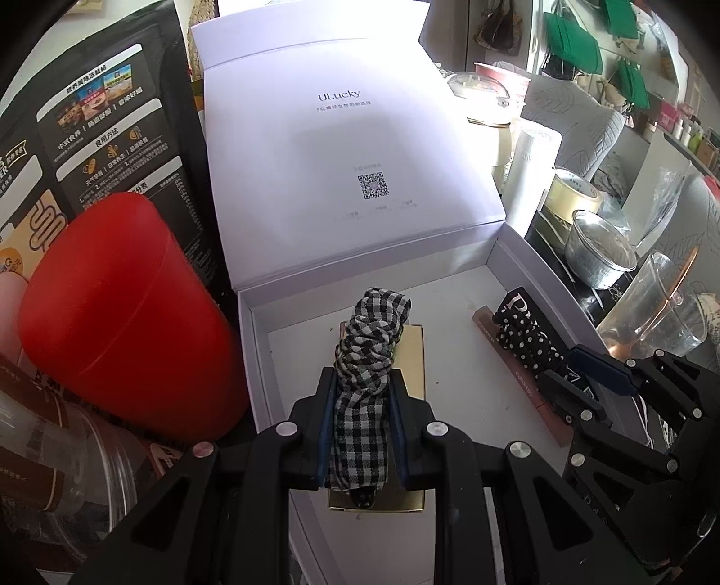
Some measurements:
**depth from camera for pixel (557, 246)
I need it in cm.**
27.4 centimeters

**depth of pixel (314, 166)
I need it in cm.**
17.6 centimeters

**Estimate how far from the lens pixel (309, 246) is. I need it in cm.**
17.8 centimeters

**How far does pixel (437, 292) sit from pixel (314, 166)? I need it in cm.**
14.2 centimeters

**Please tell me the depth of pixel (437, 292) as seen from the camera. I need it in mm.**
230 millimeters

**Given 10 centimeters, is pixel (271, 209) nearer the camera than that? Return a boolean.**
false

